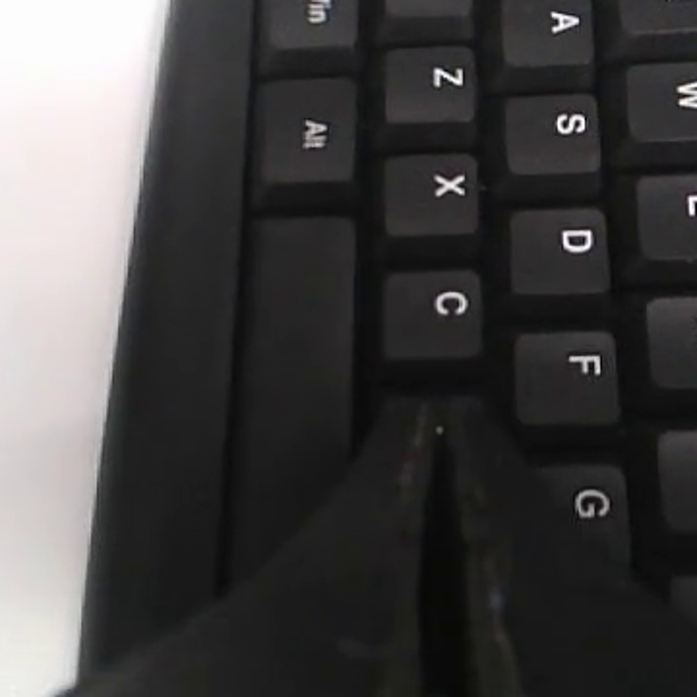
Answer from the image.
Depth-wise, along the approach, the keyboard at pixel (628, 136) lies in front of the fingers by 4.3 cm.
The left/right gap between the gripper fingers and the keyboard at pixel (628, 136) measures 3.0 cm right.
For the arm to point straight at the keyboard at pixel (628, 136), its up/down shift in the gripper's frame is 4.0 cm up.
